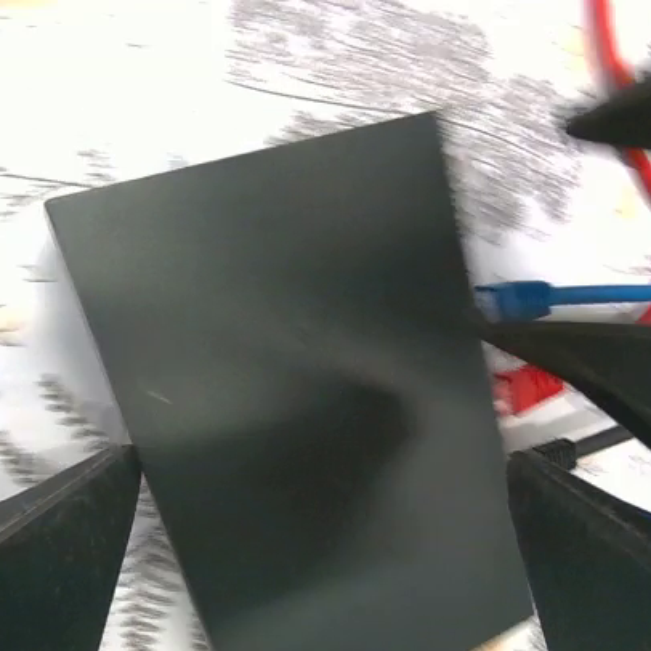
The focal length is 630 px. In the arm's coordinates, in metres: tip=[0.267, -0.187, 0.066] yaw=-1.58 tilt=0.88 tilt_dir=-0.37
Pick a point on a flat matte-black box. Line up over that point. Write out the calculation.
Flat matte-black box: at (292, 465)
Where the gripper would land: (298, 455)
Offset right in the picture ≈ -0.002 m
Offset up in the picture ≈ -0.002 m
Picture right, in the arm's axes = (cos(yaw), sin(yaw)) = (cos(-1.58), sin(-1.58)) = (-0.009, -1.000)
Picture up, in the arm's axes = (-sin(yaw), cos(yaw)) = (1.000, -0.009)
Move = offset right × picture right + offset up × picture up = -0.002 × (-0.009, -1.000) + (-0.002) × (1.000, -0.009) = (-0.002, 0.002) m
Target = tip + move = (0.267, -0.187) + (-0.002, 0.002) = (0.265, -0.185) m
Distance to move = √((-0.002)² + 0.002²) = 0.003 m
Lined up already (within 0.02 m)? 0.003 < 0.02, so yes
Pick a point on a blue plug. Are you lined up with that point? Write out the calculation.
Blue plug: at (517, 300)
Where the gripper would land: (298, 455)
Offset right in the picture ≈ 0.069 m
Offset up in the picture ≈ 0.043 m
Picture right, in the arm's axes = (cos(yaw), sin(yaw)) = (cos(-1.58), sin(-1.58)) = (-0.009, -1.000)
Picture up, in the arm's axes = (-sin(yaw), cos(yaw)) = (1.000, -0.009)
Move = offset right × picture right + offset up × picture up = 0.069 × (-0.009, -1.000) + 0.043 × (1.000, -0.009) = (0.042, -0.069) m
Target = tip + move = (0.267, -0.187) + (0.042, -0.069) = (0.309, -0.256) m
Distance to move = √(0.042² + (-0.069)²) = 0.081 m
Lined up (within 0.02 m)? 0.081 ≥ 0.02, so no
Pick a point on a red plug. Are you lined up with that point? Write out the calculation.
Red plug: at (520, 385)
Where the gripper would land: (298, 455)
Offset right in the picture ≈ 0.082 m
Offset up in the picture ≈ 0.016 m
Picture right, in the arm's axes = (cos(yaw), sin(yaw)) = (cos(-1.58), sin(-1.58)) = (-0.009, -1.000)
Picture up, in the arm's axes = (-sin(yaw), cos(yaw)) = (1.000, -0.009)
Move = offset right × picture right + offset up × picture up = 0.082 × (-0.009, -1.000) + 0.016 × (1.000, -0.009) = (0.015, -0.082) m
Target = tip + move = (0.267, -0.187) + (0.015, -0.082) = (0.282, -0.269) m
Distance to move = √(0.015² + (-0.082)²) = 0.083 m
Lined up (within 0.02 m)? 0.083 ≥ 0.02, so no
